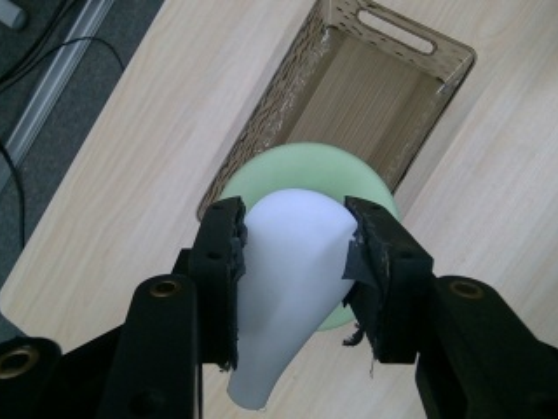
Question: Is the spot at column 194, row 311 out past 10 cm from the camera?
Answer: Nope

